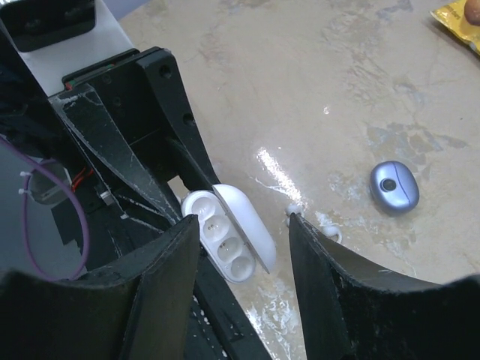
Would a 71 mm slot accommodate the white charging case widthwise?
yes
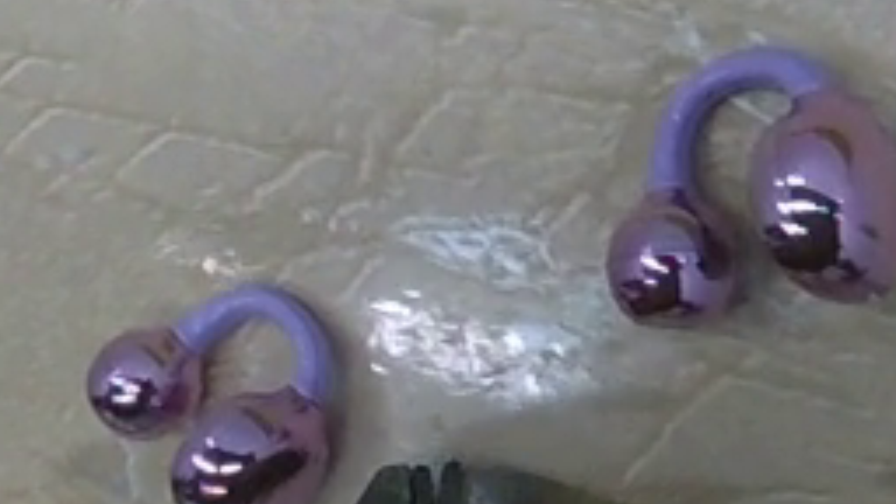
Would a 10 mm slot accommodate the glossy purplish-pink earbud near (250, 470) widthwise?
no
